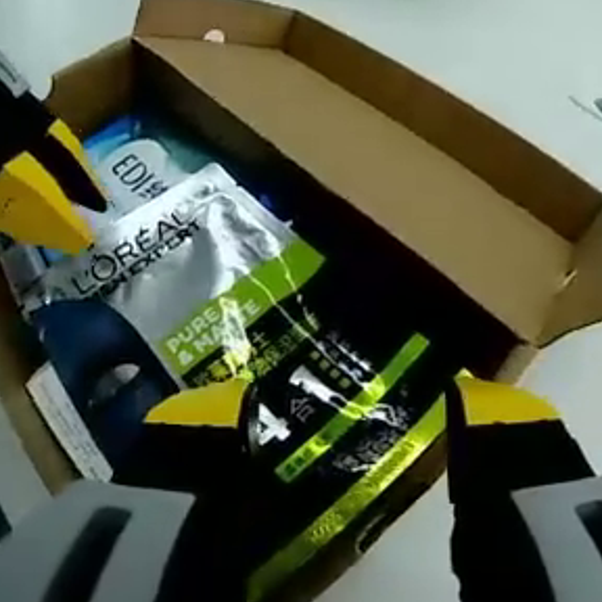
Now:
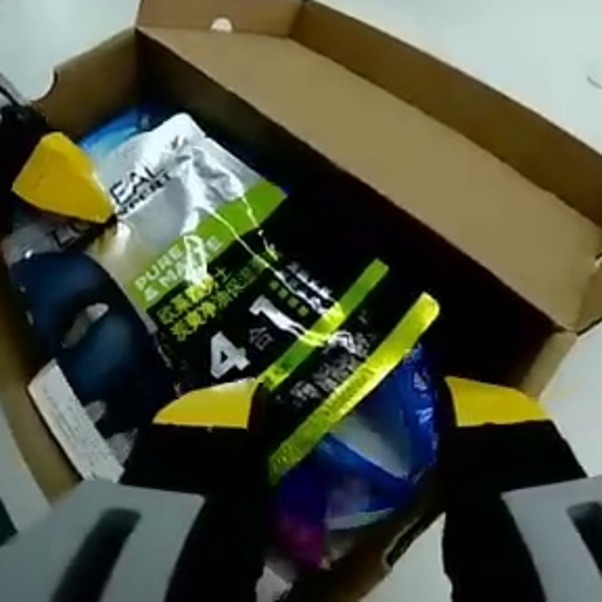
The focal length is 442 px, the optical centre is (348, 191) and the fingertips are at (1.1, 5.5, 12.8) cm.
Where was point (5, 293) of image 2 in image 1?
[2, 297]
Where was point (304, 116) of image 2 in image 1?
[291, 131]
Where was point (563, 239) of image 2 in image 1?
[534, 257]
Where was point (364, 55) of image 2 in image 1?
[353, 71]
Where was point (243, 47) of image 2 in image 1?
[235, 59]
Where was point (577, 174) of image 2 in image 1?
[553, 193]
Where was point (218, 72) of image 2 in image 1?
[210, 85]
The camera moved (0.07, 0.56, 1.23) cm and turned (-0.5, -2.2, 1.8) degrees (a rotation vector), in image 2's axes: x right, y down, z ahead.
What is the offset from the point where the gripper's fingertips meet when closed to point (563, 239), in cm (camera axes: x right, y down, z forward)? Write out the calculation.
Same point in image 1: (534, 257)
Lens distortion: too large to triangulate
Depth ≈ 19.9 cm
Right of the camera ≈ 10.6 cm
Down from the camera ≈ 2.4 cm
Offset = (right, down, depth) - fingertips = (10.6, 2.4, 19.9) - (1.1, 5.5, 12.8) = (9.5, -3.1, 7.1) cm
Between the fingers? no
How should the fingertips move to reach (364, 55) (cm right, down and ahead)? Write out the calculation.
Same point in image 1: (353, 71)
Lens distortion: too large to triangulate
Depth ≈ 33.0 cm
Right of the camera ≈ 1.3 cm
Down from the camera ≈ -10.5 cm
Offset = (right, down, depth) - fingertips = (1.3, -10.5, 33.0) - (1.1, 5.5, 12.8) = (0.2, -16.0, 20.2) cm
Between the fingers? no
